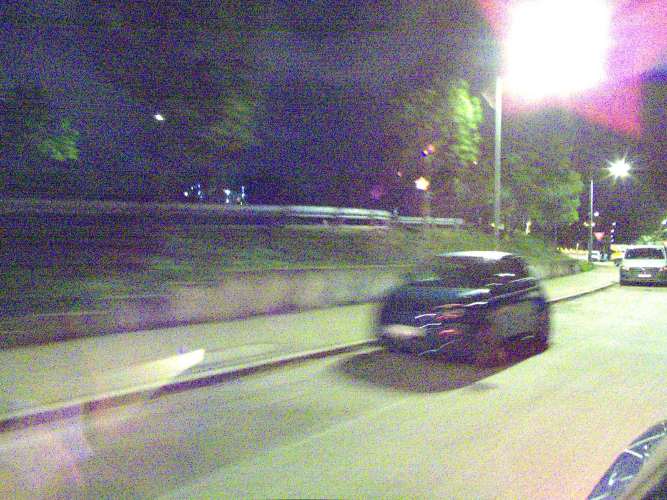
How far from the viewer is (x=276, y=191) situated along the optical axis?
239 ft

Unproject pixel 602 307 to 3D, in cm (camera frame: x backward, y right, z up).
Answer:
(-1194, 737, -151)

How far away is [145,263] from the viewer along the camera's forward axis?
303 inches

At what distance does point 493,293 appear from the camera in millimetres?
5936

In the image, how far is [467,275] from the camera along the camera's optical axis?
763 centimetres

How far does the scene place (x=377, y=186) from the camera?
66.0m

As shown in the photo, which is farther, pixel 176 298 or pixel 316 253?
pixel 316 253

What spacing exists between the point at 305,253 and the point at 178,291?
3811mm

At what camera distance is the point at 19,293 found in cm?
608

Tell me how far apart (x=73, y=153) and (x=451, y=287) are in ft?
99.6

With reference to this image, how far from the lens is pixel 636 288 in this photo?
18.1 meters

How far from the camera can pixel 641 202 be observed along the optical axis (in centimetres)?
6336

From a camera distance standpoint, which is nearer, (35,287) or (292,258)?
(35,287)

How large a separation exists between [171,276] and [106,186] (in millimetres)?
12482

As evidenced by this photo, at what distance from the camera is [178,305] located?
701 cm

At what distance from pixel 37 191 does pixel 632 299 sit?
20.5 meters

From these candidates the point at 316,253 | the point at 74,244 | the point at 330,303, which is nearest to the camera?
the point at 74,244

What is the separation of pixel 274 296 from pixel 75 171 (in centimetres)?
1368

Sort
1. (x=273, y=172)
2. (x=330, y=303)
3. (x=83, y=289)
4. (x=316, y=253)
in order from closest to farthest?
(x=83, y=289), (x=330, y=303), (x=316, y=253), (x=273, y=172)

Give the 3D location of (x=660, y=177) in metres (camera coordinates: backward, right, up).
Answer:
(-61.99, 46.19, 9.97)

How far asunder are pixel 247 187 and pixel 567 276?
62.4 m

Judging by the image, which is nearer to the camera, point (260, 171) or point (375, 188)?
point (375, 188)

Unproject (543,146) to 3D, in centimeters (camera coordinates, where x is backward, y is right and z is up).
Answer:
(-2296, 1121, 536)
